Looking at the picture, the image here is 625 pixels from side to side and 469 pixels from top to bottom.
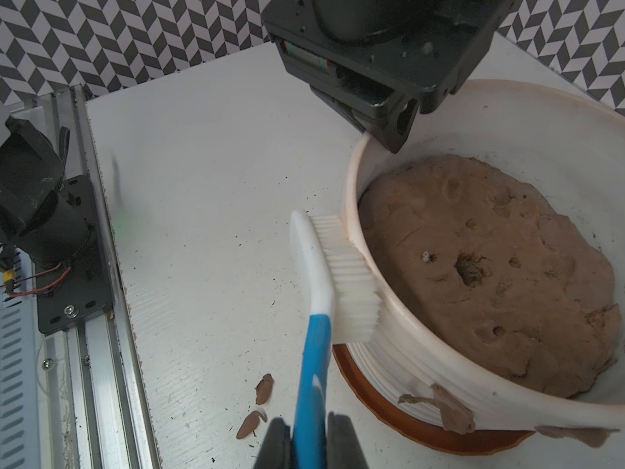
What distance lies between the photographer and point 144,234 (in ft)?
1.126

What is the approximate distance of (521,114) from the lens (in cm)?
24.1

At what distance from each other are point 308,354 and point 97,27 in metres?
0.569

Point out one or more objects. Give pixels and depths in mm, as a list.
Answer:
- white brush [346,272]: 133 mm
- brown saucer [378,406]: 253 mm

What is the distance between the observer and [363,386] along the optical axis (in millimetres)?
260

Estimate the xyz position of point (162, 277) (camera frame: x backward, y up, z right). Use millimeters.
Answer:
(-319, -44, -163)

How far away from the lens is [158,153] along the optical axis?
1.332 ft

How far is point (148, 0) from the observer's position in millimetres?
450

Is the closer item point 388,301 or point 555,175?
point 388,301

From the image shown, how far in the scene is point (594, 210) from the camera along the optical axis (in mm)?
238

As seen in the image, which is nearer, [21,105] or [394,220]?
[394,220]

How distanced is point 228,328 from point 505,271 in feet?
0.761

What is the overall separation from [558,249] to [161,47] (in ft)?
1.897

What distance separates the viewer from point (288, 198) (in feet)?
1.241

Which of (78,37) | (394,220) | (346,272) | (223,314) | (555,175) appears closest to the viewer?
(346,272)

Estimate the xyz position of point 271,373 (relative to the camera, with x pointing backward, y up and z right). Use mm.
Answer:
(-279, -120, -38)

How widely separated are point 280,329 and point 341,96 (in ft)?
0.673

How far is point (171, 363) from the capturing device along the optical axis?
27.8 centimetres
